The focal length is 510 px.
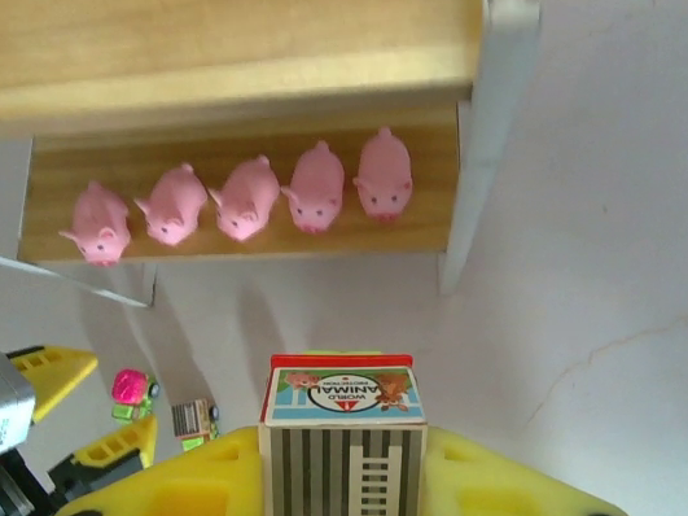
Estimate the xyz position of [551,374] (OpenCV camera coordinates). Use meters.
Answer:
(0.173, 0.097, 0.423)

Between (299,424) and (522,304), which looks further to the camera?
(522,304)

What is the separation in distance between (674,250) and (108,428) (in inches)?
20.77

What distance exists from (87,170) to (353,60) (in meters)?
0.27

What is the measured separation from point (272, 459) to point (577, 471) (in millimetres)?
408

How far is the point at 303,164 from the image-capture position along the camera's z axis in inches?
11.55

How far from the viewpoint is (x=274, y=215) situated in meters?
0.31

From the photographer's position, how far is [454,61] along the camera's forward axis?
0.13 metres

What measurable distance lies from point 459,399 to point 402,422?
375 mm

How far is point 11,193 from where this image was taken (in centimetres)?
53.5

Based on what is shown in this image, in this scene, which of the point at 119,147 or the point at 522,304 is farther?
the point at 522,304

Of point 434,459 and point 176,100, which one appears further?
point 176,100

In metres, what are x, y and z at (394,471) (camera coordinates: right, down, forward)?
(0.008, 0.033, 0.077)

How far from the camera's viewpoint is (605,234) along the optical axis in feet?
1.45

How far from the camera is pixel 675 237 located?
43.4 cm

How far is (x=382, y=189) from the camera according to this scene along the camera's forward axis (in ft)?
0.93

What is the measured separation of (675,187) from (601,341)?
151 millimetres

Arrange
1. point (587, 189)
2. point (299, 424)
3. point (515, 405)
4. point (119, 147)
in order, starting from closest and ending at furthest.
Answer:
point (299, 424) < point (119, 147) < point (515, 405) < point (587, 189)

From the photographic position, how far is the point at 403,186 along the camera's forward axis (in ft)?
0.94

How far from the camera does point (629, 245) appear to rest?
43.8cm

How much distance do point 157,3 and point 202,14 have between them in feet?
0.05

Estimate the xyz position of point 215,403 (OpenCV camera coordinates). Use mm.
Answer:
(-116, 132, 456)

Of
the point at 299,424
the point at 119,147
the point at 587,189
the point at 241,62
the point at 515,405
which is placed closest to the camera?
the point at 299,424
